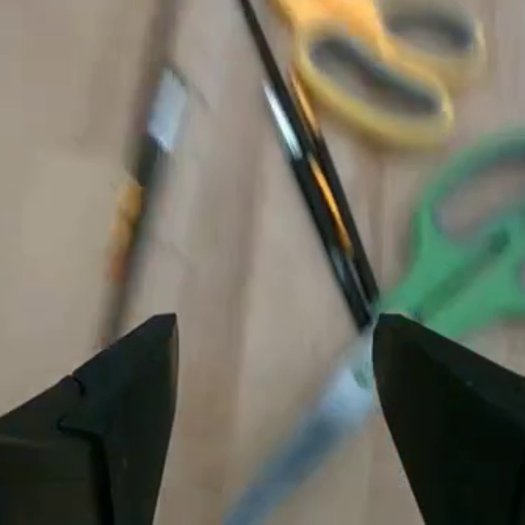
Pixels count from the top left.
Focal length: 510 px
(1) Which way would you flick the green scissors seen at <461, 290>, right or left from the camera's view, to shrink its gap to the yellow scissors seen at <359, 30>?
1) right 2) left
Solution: 2
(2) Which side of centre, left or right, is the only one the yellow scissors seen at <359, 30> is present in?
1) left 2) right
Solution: 2
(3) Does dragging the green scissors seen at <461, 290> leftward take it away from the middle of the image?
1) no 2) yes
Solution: 1
